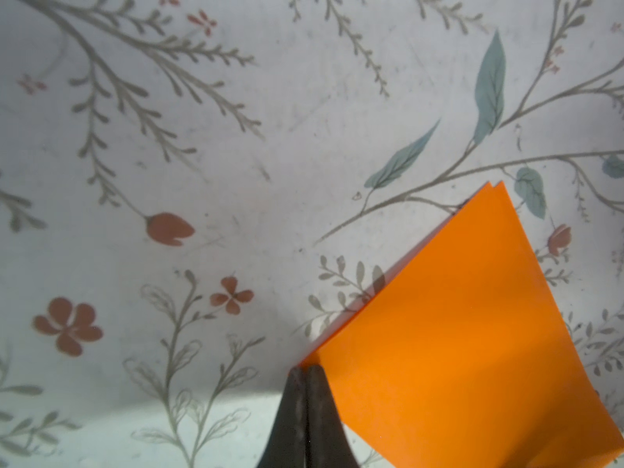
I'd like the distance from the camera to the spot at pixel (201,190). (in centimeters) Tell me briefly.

Close to 7.3 centimetres.

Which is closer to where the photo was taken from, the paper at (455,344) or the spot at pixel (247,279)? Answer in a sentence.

Pretty sure it's the spot at pixel (247,279).

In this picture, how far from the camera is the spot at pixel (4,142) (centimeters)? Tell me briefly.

About 6.0 centimetres from the camera.

